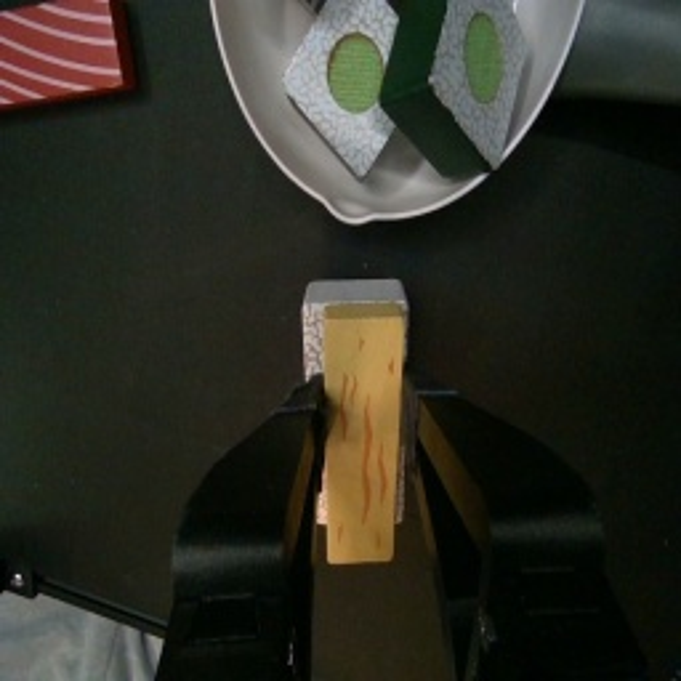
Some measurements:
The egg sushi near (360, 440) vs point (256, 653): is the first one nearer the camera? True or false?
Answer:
False
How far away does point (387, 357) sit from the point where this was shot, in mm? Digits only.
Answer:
131
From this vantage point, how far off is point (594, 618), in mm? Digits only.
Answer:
67
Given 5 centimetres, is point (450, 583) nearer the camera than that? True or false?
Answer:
False
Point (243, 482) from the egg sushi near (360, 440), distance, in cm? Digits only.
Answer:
6.0
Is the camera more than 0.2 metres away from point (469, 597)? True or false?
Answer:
False
